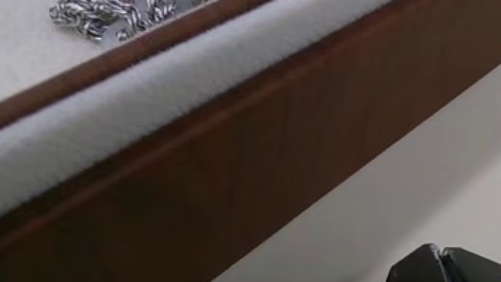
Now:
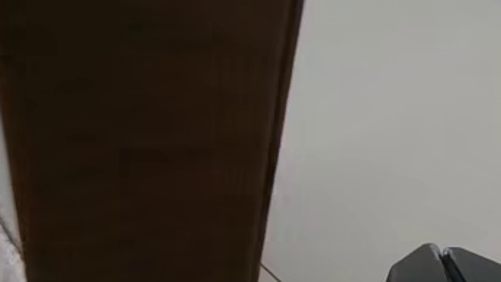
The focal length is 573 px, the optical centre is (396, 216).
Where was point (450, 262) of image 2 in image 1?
on the gripper
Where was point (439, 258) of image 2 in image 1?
on the gripper
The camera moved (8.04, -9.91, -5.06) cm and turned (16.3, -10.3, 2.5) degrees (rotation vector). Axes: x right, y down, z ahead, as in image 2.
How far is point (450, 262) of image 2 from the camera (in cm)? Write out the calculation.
Same point in image 1: it moves with the camera, so can't triangulate
Depth by eye ≈ 8.4 cm
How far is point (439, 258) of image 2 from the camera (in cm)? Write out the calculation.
Same point in image 1: it moves with the camera, so can't triangulate
Depth by eye ≈ 8.8 cm
